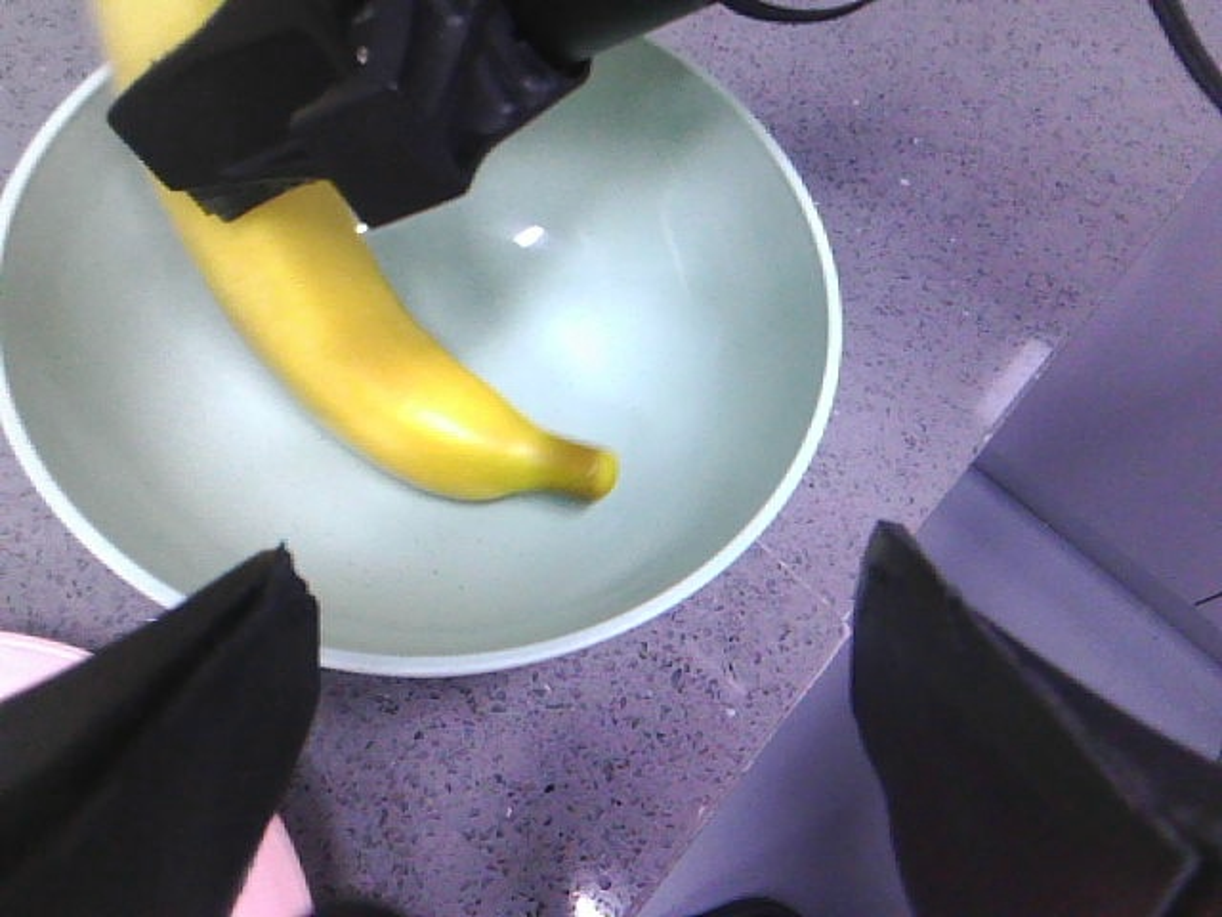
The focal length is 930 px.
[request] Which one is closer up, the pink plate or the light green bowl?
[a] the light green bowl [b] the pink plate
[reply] b
